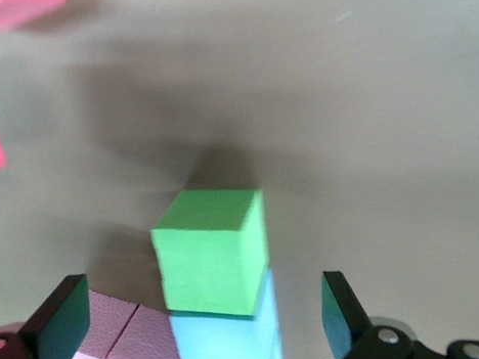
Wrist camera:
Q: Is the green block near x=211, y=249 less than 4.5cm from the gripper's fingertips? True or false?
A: False.
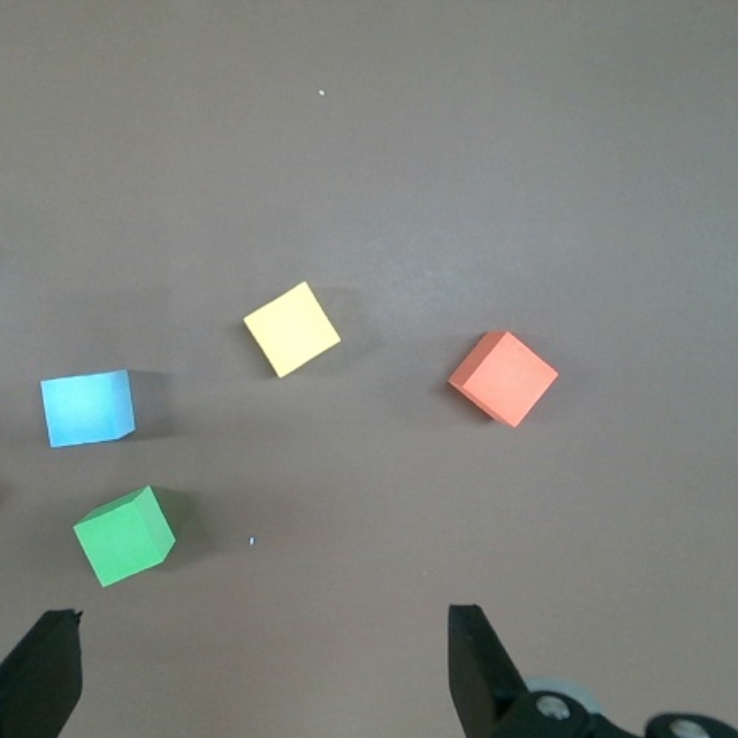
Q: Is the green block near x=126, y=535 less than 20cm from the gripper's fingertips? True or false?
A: False.
